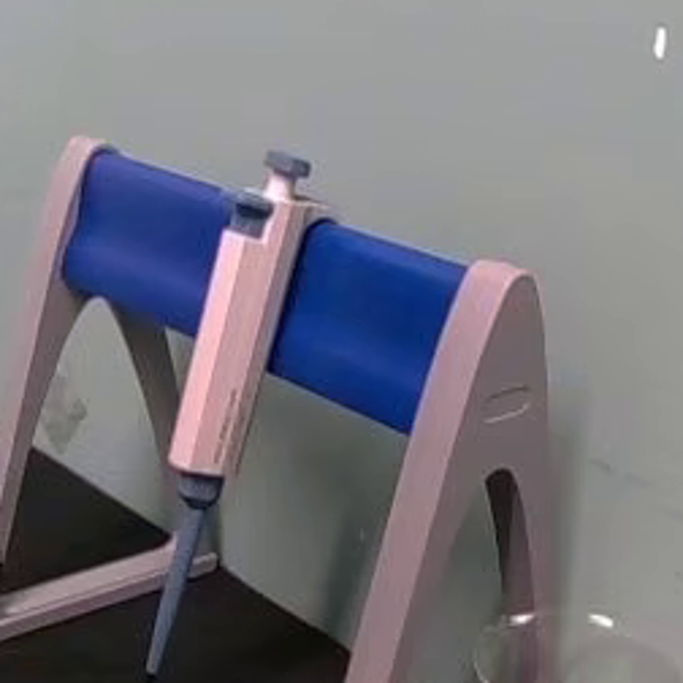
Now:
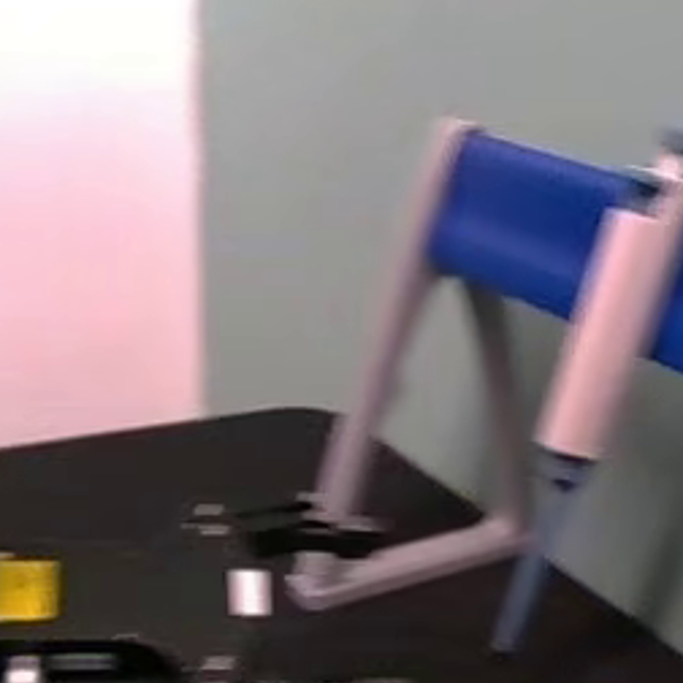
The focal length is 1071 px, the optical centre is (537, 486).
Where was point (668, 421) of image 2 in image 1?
[331, 434]
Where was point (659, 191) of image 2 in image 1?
[263, 211]
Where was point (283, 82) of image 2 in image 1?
out of view
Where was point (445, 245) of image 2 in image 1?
[78, 266]
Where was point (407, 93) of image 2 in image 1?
[60, 110]
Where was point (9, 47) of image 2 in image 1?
out of view
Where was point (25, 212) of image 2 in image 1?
out of view
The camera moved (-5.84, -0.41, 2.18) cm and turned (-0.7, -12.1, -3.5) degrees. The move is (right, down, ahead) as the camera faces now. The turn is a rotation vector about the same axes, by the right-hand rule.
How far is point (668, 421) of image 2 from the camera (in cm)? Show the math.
Same point in image 1: (331, 434)
Lens distortion: small
Without the rotation = (331, 434) rotated by (0.7, 12.1, 3.5) degrees = (563, 416)
Parallax in x = 563 - 668 = -105 px
Pixels from centre = 563 - 537 = 26 px
Depth = (focal length * move right - pixels from centre * move ahead) / parallax = (1071 * (-5.84) - 26 * 2.18) / (-105) = (-6254.64 - 56.68) / (-105) = -6311.32 / (-105) = 60.1 cm
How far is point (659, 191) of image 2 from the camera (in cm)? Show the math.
Same point in image 1: (263, 211)
Lens distortion: small
Without the rotation = (263, 211) rotated by (0.7, 12.1, 3.5) degrees = (511, 196)
Parallax in x = 511 - 659 = -148 px
Pixels from centre = 511 - 537 = -26 px
Depth = (focal length * move right - pixels from centre * move ahead) / parallax = (1071 * (-5.84) - (-26) * 2.18) / (-148) = (-6254.64 - (-56.68)) / (-148) = -6197.96 / (-148) = 41.9 cm
